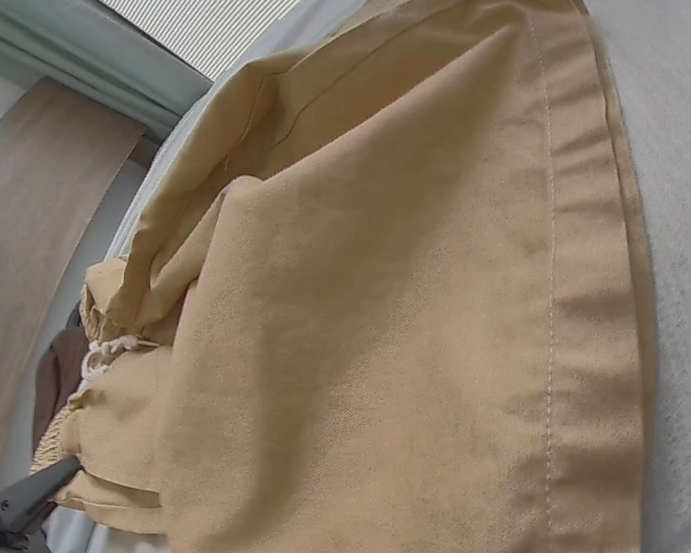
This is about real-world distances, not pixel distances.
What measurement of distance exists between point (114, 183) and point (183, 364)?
1224mm

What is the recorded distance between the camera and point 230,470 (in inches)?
4.96

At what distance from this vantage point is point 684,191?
0.077 meters

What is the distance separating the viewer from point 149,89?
1183 millimetres

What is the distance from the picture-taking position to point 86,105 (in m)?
1.191

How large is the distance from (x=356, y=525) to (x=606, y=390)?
7.5 centimetres

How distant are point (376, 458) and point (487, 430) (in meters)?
0.038

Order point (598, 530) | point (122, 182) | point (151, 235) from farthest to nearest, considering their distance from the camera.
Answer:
point (122, 182), point (151, 235), point (598, 530)

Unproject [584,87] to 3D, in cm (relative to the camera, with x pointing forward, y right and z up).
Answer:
(11.5, 7.2, 6.4)

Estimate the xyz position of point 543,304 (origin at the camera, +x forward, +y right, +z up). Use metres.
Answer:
(0.089, 0.046, -0.005)

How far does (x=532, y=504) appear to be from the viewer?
0.066 meters

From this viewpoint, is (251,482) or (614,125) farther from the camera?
(251,482)

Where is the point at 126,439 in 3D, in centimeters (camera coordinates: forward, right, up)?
(23.3, -14.0, -9.4)

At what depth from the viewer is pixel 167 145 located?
3.781 ft

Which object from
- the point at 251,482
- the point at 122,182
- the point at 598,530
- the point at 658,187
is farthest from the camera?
the point at 122,182

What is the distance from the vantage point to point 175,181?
8.89 inches

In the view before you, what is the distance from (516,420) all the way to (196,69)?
139.9cm

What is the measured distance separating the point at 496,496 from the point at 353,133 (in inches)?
4.67

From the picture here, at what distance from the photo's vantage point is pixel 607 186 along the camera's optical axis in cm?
9.2

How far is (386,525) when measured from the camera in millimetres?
93

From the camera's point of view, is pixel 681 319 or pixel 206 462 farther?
pixel 206 462

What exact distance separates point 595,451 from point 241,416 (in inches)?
4.14
